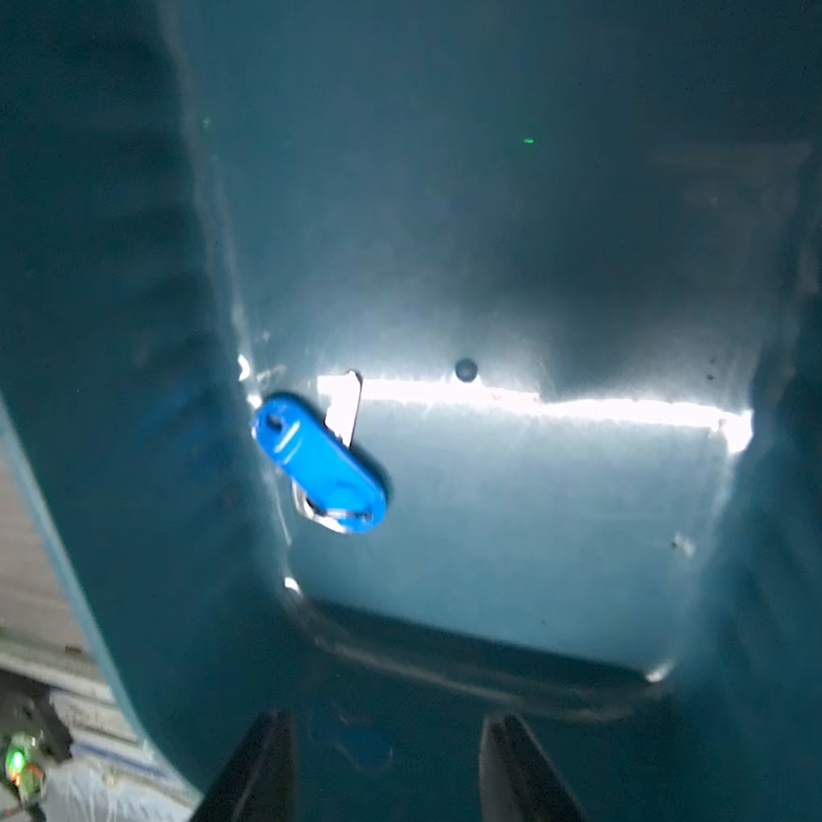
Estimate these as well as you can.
Find the left/right offset of the blue-tagged key seen at (342, 488) relative to the tips of the gripper. No need to be exact.
2 cm to the left.
How far does the hand need to go straight ahead to be even with the blue-tagged key seen at (342, 488)? No need to be exact.
8 cm.
